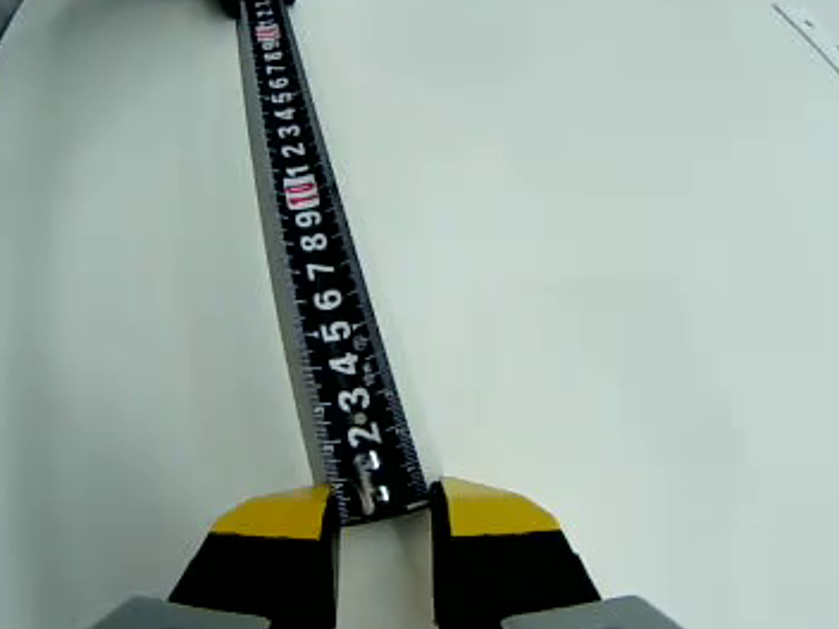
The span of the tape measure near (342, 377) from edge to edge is 2.7 centimetres.
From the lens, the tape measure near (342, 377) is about 13.2 centimetres away.
